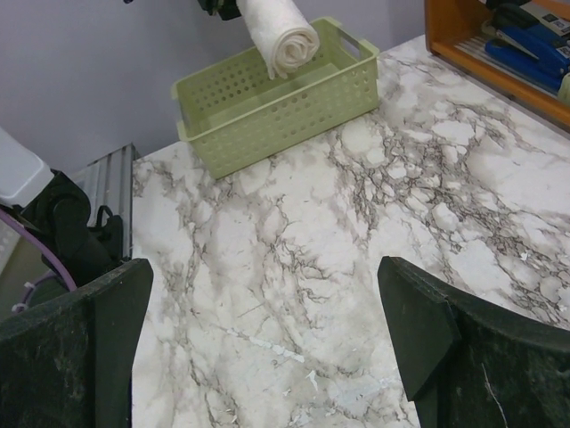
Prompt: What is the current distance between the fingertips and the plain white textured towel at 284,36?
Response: Approximately 40.2 cm

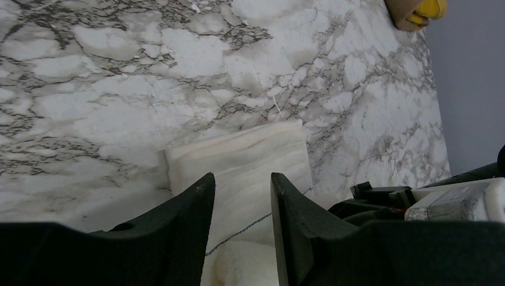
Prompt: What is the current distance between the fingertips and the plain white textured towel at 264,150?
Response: Approximately 8.9 cm

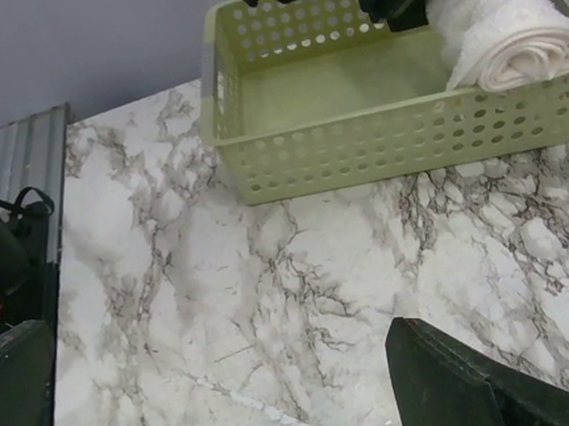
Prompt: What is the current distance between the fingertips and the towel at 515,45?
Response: Approximately 32.3 cm

